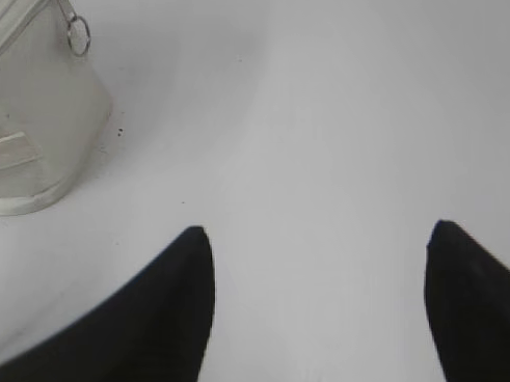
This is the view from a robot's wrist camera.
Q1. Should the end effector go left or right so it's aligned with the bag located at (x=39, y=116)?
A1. Left, I think.

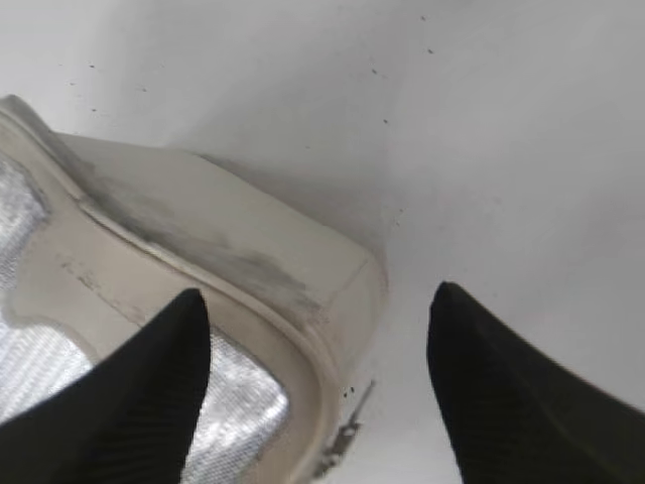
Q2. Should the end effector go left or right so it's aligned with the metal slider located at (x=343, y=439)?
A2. Right, I think.

